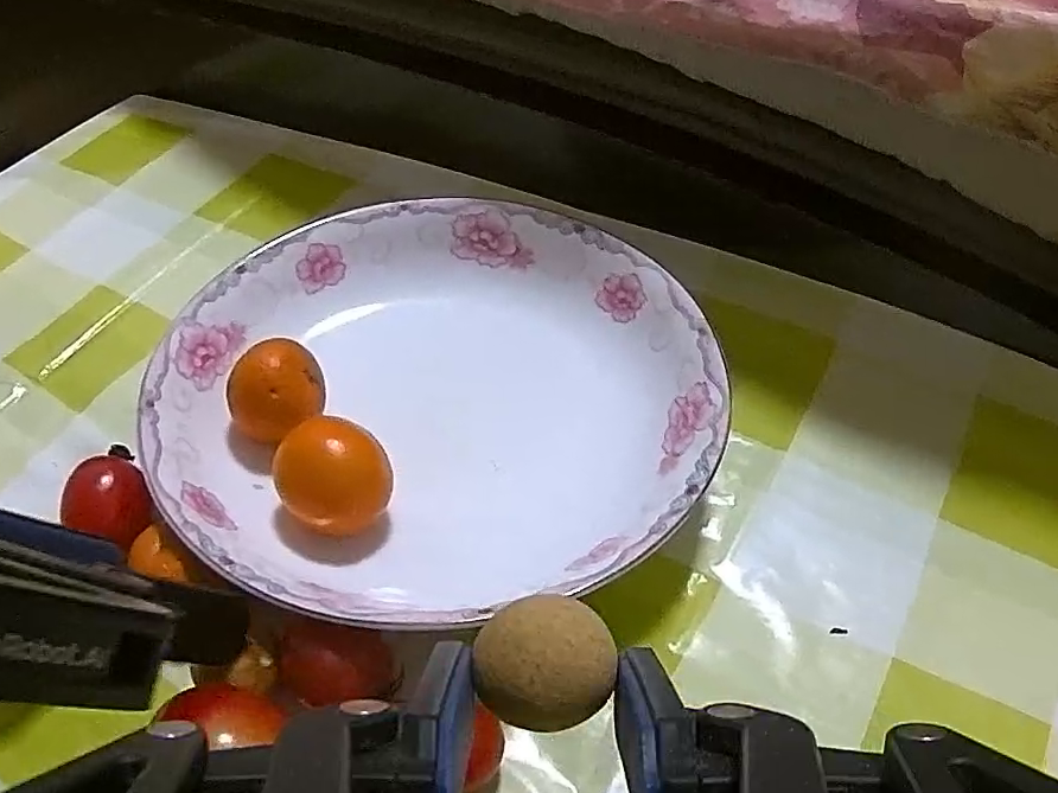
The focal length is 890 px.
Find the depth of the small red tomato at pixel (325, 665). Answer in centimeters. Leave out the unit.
22.0
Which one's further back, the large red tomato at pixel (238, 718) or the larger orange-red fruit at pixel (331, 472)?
larger orange-red fruit
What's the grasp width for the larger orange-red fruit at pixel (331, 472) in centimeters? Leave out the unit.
3.3
